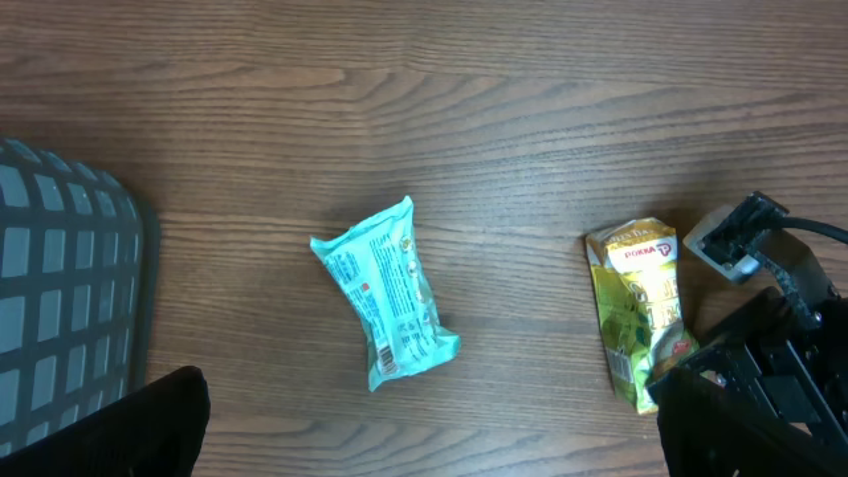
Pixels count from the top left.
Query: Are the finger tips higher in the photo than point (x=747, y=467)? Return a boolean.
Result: true
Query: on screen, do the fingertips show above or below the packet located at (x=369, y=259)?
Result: below
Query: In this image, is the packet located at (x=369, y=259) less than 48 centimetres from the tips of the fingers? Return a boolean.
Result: true
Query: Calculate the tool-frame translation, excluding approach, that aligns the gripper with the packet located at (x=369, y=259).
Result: left: 4.2 centimetres, down: 7.9 centimetres
